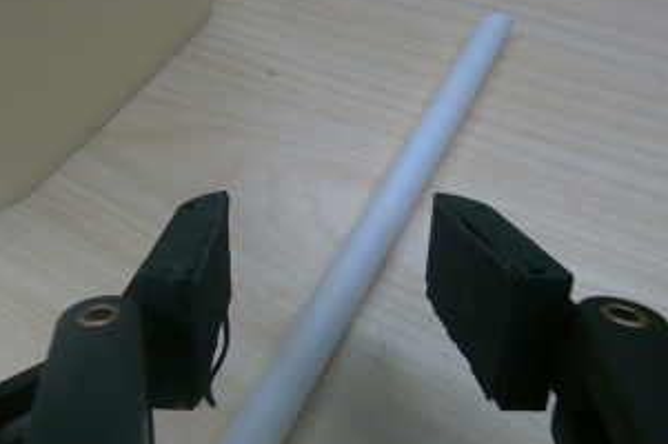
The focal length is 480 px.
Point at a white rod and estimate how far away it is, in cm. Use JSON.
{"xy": [267, 414], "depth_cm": 11.2}
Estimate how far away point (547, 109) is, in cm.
16.9
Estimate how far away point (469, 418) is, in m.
0.12
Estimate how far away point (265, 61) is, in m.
0.19
